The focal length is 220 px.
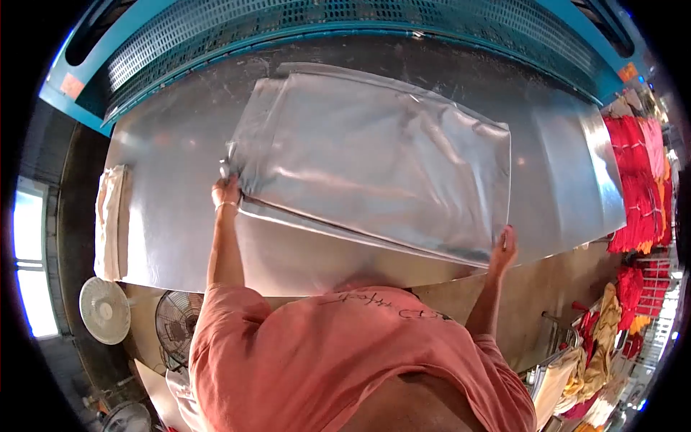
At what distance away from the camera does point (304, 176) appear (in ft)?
1.68

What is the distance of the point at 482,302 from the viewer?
16.02 inches

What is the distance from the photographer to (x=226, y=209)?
421 millimetres

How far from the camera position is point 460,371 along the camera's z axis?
17.9 centimetres

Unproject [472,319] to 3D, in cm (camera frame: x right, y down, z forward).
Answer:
(25.9, 21.8, 40.5)

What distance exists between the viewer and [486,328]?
364mm

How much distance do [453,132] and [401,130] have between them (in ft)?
0.49

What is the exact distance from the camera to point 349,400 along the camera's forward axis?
0.14m

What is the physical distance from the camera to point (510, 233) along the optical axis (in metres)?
0.45

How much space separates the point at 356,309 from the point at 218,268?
0.847ft

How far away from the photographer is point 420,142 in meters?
0.53

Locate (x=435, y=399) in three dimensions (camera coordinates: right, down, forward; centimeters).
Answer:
(7.5, 16.9, 14.7)

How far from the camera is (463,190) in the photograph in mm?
524

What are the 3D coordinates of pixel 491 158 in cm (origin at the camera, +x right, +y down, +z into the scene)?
(39.3, -17.8, 53.2)

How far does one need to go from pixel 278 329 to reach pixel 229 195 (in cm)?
37.2

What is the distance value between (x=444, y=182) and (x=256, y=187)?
46.7 centimetres
